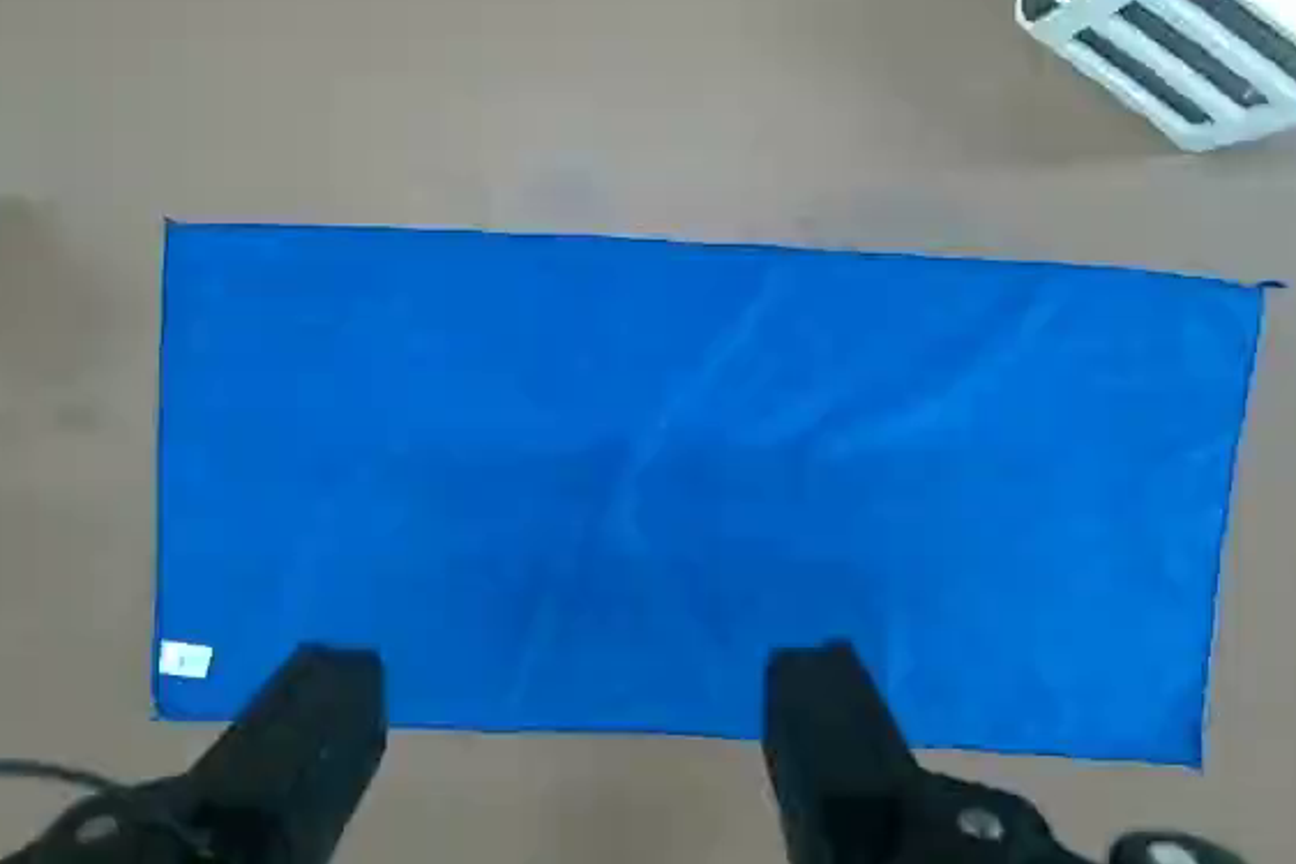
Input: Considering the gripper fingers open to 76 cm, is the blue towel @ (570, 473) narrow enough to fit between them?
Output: yes
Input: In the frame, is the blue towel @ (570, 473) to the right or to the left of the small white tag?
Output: right
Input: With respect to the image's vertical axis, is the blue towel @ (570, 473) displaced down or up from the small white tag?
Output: up
